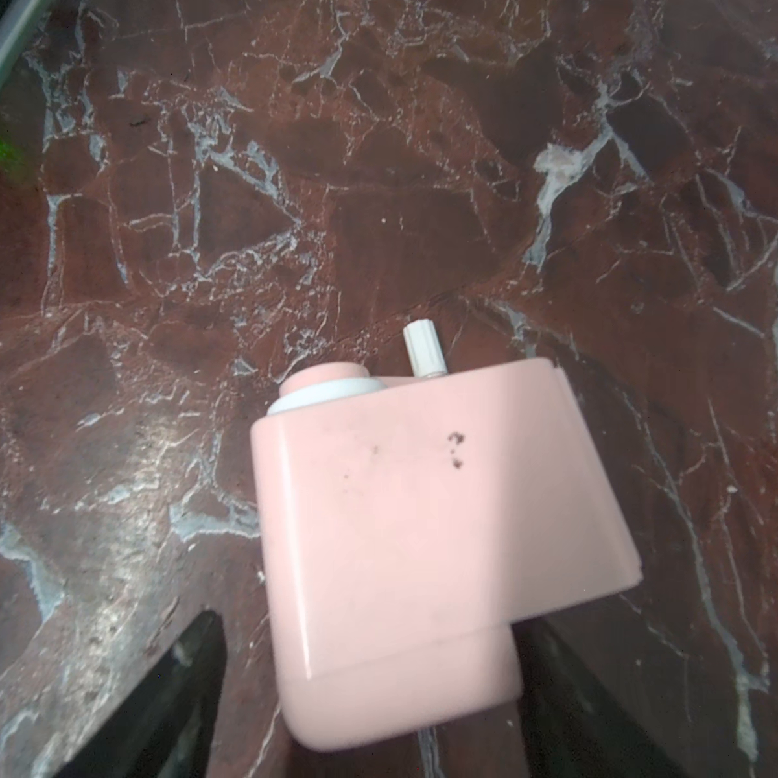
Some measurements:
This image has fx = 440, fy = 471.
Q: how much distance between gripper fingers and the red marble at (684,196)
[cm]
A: approx 21.8 cm
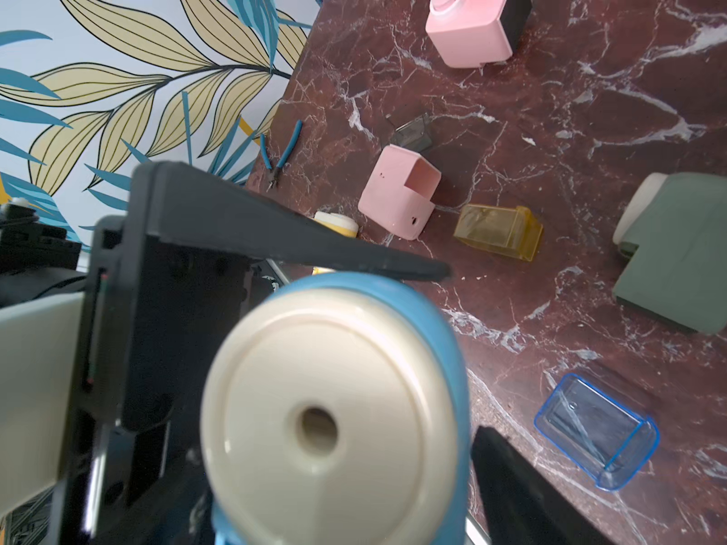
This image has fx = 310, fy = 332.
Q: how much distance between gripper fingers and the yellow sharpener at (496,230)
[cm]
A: approx 22.0 cm
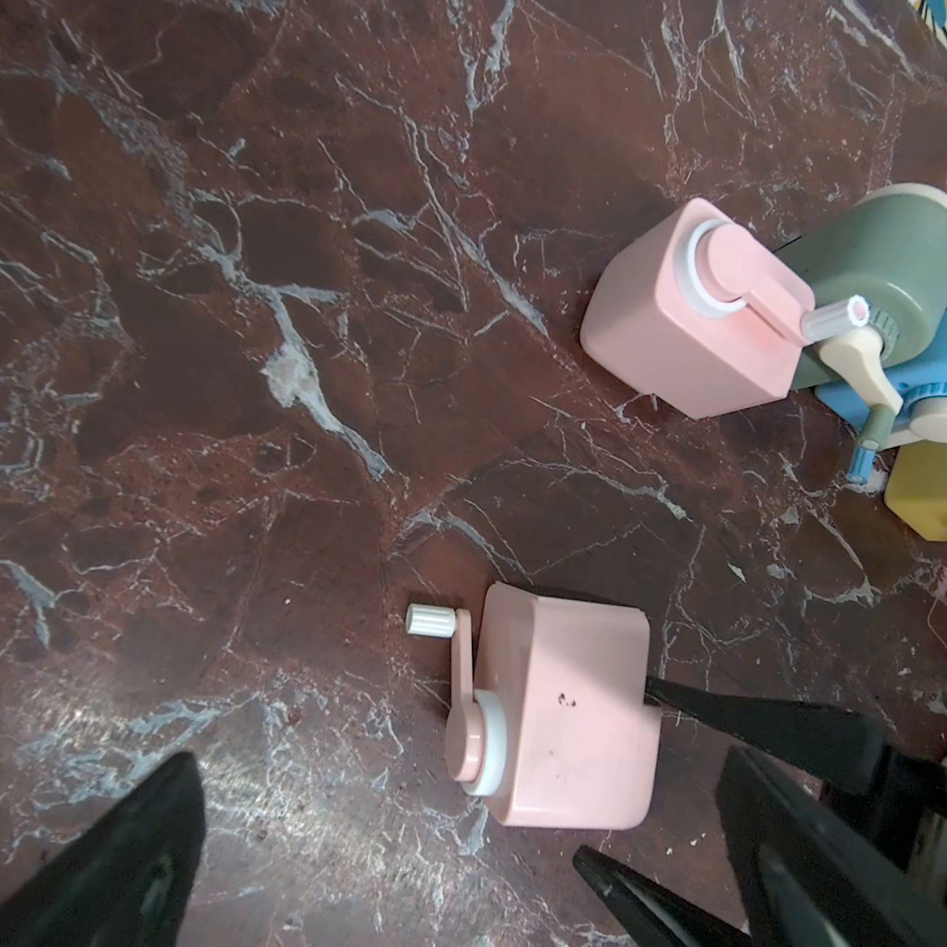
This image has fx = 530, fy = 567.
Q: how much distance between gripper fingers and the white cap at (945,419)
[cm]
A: approx 29.7 cm
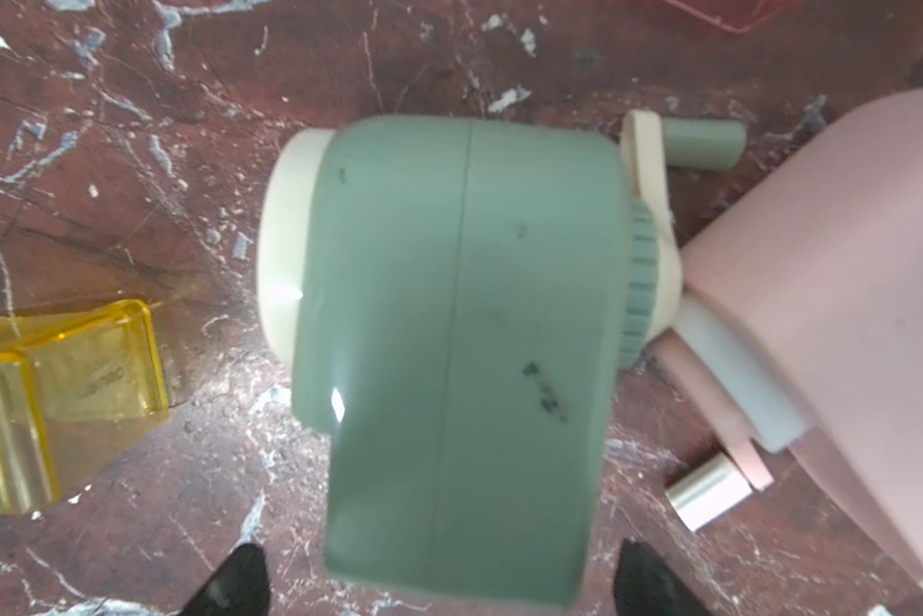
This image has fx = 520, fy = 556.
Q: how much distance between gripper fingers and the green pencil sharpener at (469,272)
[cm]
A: approx 5.2 cm
